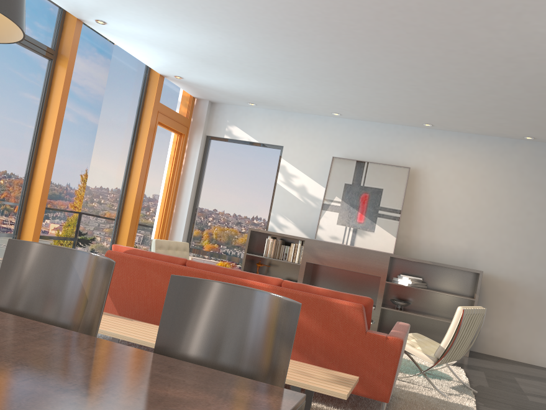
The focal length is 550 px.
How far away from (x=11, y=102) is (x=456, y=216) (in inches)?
240

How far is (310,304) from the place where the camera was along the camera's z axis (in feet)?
12.3

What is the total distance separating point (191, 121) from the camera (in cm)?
948

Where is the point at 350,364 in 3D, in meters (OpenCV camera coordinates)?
(0.53, 1.08, 3.72)

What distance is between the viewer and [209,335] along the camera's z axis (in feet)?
6.33

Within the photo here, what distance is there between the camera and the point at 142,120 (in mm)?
8191

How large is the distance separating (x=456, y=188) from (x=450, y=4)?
438 cm

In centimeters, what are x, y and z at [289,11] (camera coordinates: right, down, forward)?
(15, -174, 499)

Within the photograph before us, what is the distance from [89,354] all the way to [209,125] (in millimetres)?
8022

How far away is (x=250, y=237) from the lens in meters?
8.38

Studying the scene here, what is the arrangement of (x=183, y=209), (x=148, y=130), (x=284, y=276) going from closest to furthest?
(x=148, y=130) < (x=284, y=276) < (x=183, y=209)

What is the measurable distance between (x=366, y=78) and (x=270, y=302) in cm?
507

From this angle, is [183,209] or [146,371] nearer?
[146,371]

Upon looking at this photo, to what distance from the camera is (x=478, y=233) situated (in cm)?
805

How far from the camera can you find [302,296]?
3.78 m

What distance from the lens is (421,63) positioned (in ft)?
18.5

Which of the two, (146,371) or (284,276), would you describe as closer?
(146,371)

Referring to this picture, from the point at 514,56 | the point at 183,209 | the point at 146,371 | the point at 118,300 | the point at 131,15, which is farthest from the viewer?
the point at 183,209

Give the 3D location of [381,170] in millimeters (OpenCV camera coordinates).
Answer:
(1651, -531, 8401)

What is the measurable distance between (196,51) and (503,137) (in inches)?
181

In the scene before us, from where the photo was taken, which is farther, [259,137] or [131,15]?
[259,137]

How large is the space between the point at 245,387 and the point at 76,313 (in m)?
0.82

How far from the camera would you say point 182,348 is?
1.91 m
